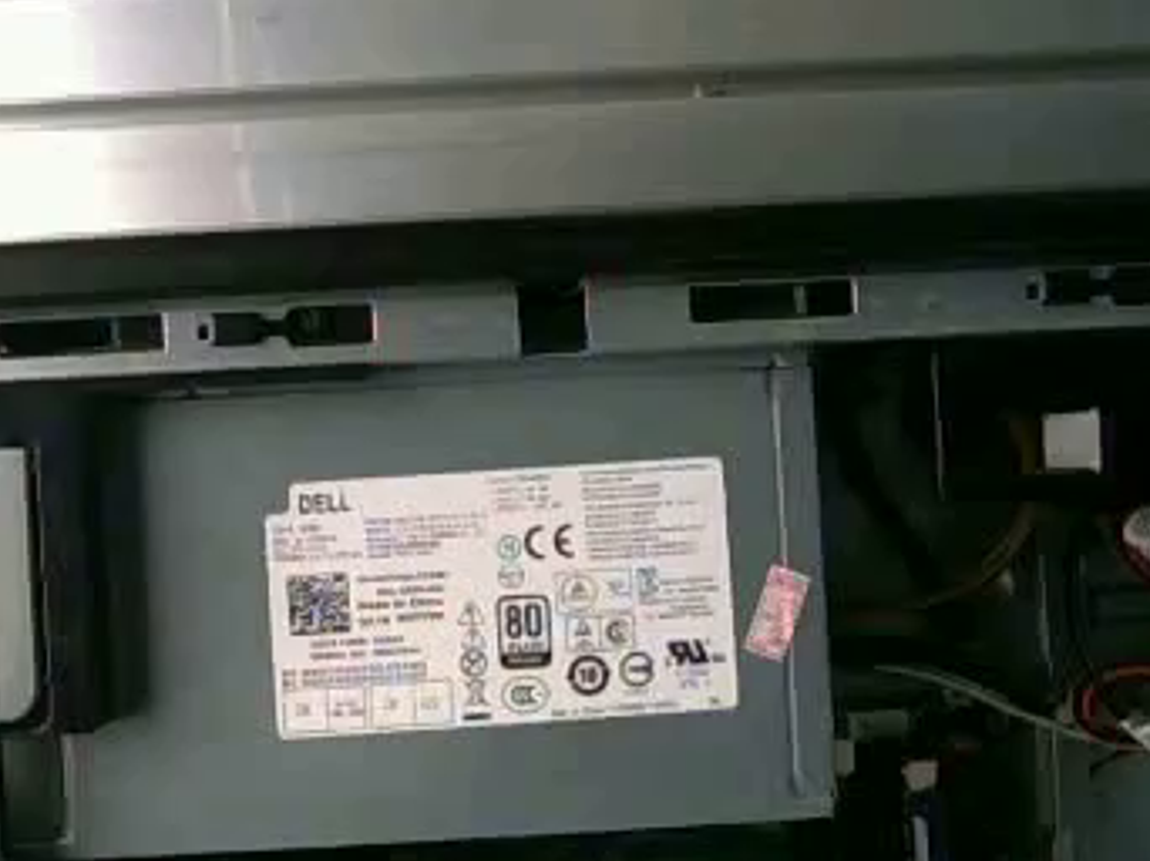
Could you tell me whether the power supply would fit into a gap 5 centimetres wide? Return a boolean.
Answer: False
